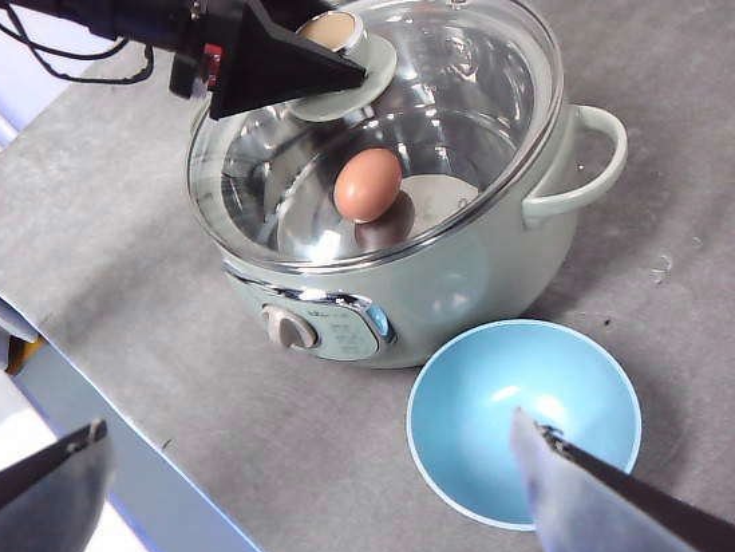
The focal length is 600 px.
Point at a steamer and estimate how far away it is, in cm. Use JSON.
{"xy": [441, 268], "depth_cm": 32.2}
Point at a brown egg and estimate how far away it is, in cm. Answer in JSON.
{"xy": [368, 184], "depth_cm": 41.2}
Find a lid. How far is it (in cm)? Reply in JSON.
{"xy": [467, 94], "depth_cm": 40.1}
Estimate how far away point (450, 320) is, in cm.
35.6
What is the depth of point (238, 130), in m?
0.432
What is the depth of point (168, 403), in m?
0.490
